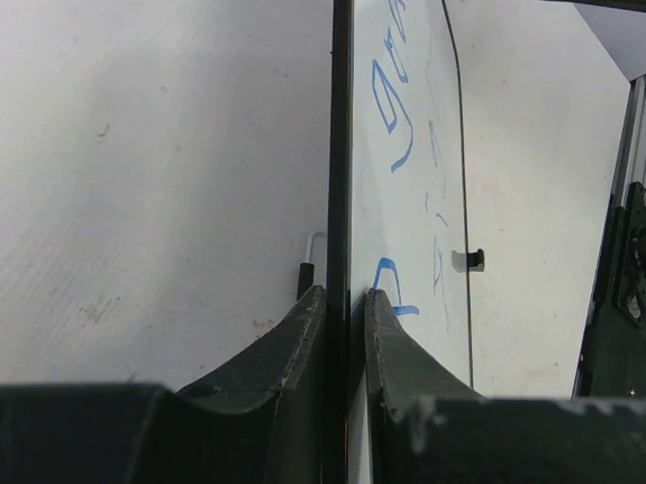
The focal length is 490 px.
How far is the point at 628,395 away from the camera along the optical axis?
0.544m

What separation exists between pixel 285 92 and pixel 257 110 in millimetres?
30

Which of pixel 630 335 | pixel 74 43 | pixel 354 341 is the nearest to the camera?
pixel 354 341

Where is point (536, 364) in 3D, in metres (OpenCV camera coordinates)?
(0.214, 0.123, 0.468)

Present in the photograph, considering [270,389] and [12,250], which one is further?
[12,250]

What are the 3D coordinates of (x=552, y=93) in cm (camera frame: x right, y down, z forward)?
(27.4, -17.7, 55.7)

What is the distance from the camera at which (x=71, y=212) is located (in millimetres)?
279

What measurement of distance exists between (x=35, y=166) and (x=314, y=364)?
0.238 meters

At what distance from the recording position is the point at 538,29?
56.2 cm

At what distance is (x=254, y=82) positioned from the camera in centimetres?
35.2

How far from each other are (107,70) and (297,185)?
0.454 ft

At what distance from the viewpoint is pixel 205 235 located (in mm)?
316

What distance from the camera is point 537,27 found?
0.563 metres

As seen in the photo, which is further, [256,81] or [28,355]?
[256,81]

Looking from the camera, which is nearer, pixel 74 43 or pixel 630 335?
pixel 74 43

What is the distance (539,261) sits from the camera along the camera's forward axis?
0.496 m

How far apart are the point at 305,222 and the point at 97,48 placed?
0.168 m

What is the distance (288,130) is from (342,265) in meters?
0.250

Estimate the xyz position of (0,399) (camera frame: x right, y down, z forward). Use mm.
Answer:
(-23, 11, 36)

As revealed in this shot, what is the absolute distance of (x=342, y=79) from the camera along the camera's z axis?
14.3 centimetres

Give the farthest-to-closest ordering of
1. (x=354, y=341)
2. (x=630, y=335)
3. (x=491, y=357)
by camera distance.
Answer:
(x=630, y=335), (x=491, y=357), (x=354, y=341)

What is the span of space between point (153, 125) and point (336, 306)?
9.08 inches

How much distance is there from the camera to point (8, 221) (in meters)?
0.263
